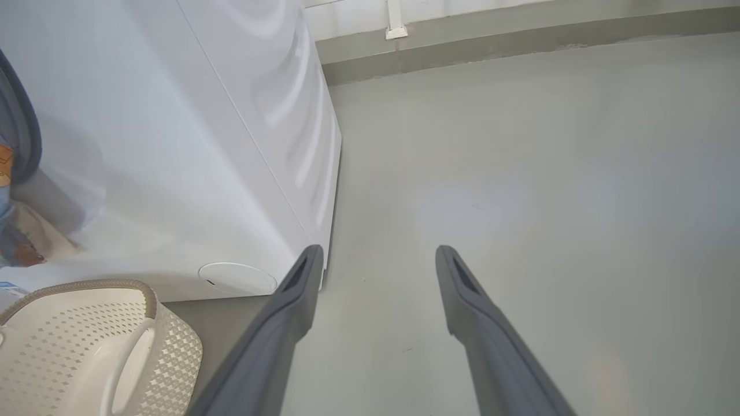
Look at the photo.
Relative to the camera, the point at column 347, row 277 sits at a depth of 17.5 inches.
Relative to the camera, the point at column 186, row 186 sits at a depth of 9.8 inches.
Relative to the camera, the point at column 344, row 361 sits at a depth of 14.5 inches.
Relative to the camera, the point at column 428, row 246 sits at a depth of 17.8 inches.
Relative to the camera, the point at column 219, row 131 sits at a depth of 8.7 inches.
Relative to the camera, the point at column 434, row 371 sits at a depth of 13.4 inches.
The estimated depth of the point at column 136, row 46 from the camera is 6.4 inches.
